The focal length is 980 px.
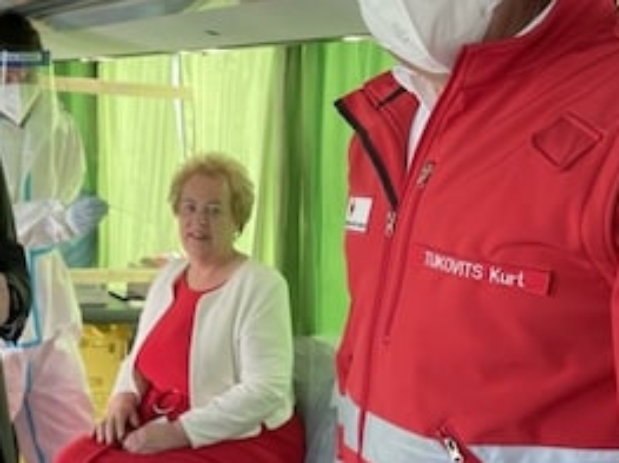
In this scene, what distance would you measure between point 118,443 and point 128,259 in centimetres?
304

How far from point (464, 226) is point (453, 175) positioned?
69mm

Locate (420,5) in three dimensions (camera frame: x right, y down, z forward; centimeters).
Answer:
(13, -27, 119)

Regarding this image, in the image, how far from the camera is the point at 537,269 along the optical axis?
1.06 meters

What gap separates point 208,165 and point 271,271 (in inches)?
16.3

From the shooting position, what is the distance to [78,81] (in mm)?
3689

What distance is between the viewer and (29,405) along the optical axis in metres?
3.33

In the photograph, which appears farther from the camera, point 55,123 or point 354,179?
point 55,123

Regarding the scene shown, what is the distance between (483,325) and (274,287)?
183cm

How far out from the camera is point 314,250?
3864mm

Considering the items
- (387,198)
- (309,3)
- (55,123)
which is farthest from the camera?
(55,123)

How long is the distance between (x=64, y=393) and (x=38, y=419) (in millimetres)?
131

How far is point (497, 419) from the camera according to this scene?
1093mm

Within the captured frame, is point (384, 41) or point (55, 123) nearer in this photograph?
point (384, 41)

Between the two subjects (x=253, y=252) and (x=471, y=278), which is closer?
(x=471, y=278)

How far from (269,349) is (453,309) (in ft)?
5.64

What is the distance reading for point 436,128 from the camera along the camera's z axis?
1209 mm

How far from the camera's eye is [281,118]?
12.8ft

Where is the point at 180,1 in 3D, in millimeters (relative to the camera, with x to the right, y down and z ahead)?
(-330, -586, 2475)

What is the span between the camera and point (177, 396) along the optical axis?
2.91 metres

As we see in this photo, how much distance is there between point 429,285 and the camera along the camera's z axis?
3.82 feet

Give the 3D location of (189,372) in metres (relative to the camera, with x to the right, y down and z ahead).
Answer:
(-0.36, 0.42, 2.88)

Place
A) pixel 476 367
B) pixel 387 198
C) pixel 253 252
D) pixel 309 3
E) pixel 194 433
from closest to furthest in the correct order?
pixel 476 367
pixel 387 198
pixel 309 3
pixel 194 433
pixel 253 252
